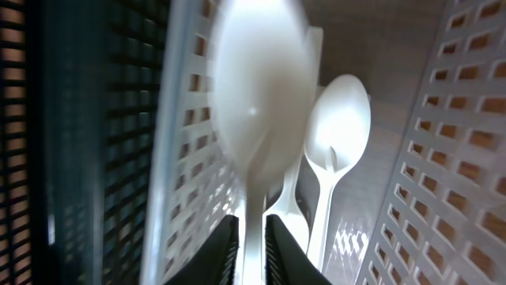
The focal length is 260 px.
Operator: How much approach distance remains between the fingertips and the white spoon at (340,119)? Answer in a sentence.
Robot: Along the gripper's pointing direction, the white spoon at (340,119) lies ahead of the fingertips by 6.7 centimetres.
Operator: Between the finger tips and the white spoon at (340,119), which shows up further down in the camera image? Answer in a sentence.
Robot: In the camera image, the finger tips appear further down.
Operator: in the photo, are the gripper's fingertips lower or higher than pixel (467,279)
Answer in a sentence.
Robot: In the photo, the gripper's fingertips appear higher than pixel (467,279).
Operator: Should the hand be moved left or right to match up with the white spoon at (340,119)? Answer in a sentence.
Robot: With respect to the fingers, the white spoon at (340,119) is located on the right.
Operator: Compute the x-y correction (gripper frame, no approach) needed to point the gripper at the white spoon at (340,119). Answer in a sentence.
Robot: The alignment correction needed for the white spoon at (340,119) in the gripper's frame is 5.1 centimetres right and 2.1 centimetres up.
